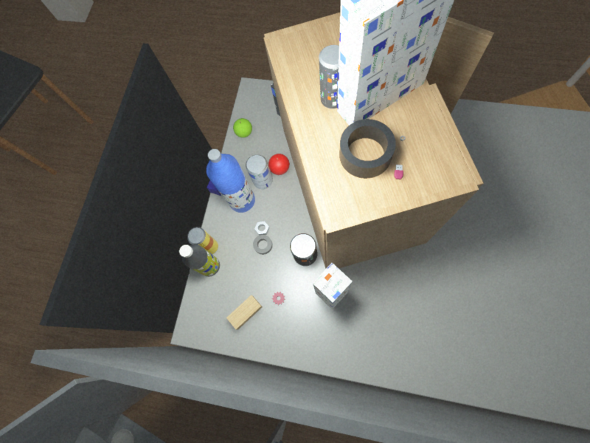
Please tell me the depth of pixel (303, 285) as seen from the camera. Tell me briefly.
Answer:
The distance between the lens and pixel (303, 285) is 112 cm.
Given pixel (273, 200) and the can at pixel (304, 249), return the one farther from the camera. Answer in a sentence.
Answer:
When pixel (273, 200) and the can at pixel (304, 249) are compared by camera distance, the farther is pixel (273, 200).
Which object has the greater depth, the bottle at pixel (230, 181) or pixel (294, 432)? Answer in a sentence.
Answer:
Of the bottle at pixel (230, 181) and pixel (294, 432), the one farther from the camera is pixel (294, 432).
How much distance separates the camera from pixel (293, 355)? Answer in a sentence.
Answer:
The distance between the camera and pixel (293, 355) comes out to 106 cm.
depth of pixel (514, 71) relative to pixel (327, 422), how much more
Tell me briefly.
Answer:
The extra depth of pixel (514, 71) over pixel (327, 422) is 164 cm.
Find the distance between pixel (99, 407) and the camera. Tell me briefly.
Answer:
In camera coordinates, pixel (99, 407) has a depth of 141 cm.
